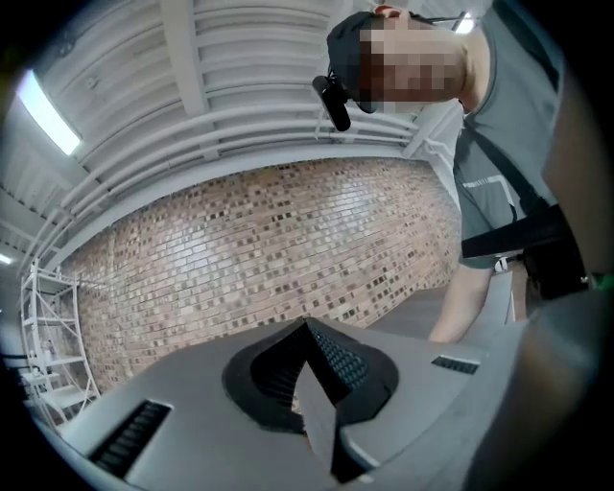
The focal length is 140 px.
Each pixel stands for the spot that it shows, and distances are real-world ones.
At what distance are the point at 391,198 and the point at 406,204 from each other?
0.227 m

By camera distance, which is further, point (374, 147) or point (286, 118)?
point (374, 147)

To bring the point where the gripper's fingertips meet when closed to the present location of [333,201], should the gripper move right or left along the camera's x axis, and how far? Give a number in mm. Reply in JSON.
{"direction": "right", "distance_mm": 232}

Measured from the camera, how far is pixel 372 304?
3.450ft

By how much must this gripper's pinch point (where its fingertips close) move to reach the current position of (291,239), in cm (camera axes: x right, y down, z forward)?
(-14.0, -8.6, 101.7)

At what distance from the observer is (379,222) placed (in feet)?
4.425

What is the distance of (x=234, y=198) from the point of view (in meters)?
1.174

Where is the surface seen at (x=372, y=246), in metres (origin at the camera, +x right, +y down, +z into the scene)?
(0.580, 0.032, 1.235)

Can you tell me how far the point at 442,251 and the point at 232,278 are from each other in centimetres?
227.0

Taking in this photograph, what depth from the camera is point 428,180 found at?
191.4 cm

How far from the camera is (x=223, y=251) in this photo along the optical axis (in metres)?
1.000

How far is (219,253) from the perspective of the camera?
98.9 cm

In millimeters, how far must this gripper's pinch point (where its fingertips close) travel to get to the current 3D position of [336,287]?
1006

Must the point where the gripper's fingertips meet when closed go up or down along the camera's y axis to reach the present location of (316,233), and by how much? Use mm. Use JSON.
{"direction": "up", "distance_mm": 135}

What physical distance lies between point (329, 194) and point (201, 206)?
1.188 metres

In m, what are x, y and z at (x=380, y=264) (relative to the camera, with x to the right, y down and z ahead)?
(0.636, 0.184, 1.189)

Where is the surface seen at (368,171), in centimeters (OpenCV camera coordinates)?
(75.8, -90.3, 161.8)

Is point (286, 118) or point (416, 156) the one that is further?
point (416, 156)

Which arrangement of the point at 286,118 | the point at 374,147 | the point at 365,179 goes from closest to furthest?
the point at 286,118 < the point at 365,179 < the point at 374,147

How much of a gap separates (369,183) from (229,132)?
1.521 m

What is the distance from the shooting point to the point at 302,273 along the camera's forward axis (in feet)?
3.437

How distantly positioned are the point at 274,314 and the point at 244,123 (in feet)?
5.756

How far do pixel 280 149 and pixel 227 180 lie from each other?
2.366ft

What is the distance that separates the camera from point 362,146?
1810 mm

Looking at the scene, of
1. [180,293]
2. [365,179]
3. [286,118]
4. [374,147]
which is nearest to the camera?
[180,293]

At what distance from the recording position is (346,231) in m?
1.240
